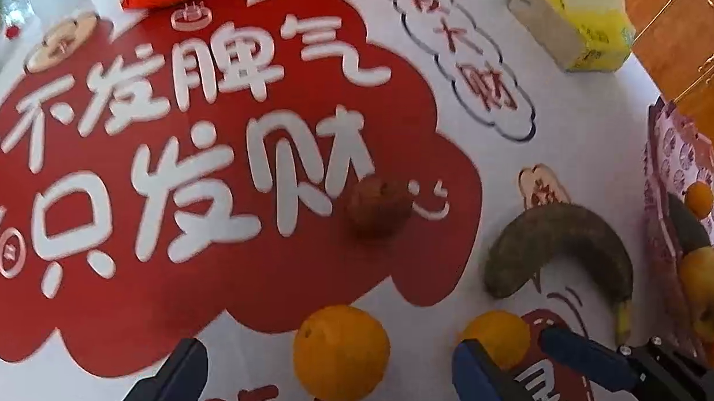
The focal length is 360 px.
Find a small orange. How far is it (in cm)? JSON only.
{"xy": [342, 348], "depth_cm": 12.9}
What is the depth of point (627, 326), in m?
0.174
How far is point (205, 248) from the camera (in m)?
0.170
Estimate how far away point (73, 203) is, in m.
0.166
